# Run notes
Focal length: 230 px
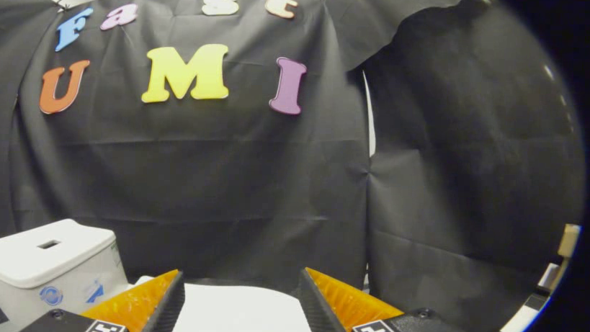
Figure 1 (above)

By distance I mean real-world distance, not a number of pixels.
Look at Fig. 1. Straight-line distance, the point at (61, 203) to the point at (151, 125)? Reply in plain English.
I'd say 72.8 cm.
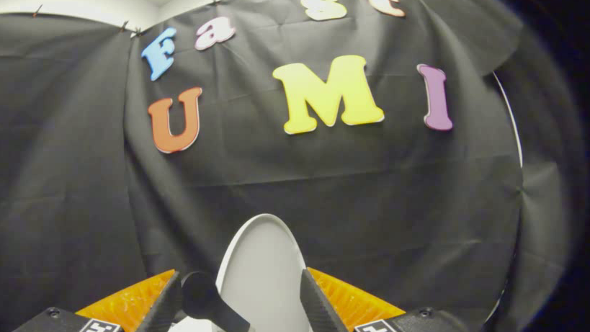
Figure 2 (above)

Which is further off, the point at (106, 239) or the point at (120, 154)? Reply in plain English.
The point at (120, 154), by depth.
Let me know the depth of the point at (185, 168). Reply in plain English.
Its depth is about 100.4 cm.
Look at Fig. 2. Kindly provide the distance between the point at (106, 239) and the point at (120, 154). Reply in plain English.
49.8 cm or so.
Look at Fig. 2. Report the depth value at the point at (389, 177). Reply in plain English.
Roughly 87.4 cm from the viewpoint.
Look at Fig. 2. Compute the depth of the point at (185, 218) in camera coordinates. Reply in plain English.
I'd say 99.5 cm.
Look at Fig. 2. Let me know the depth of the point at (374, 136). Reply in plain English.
Somewhere near 86.9 cm.
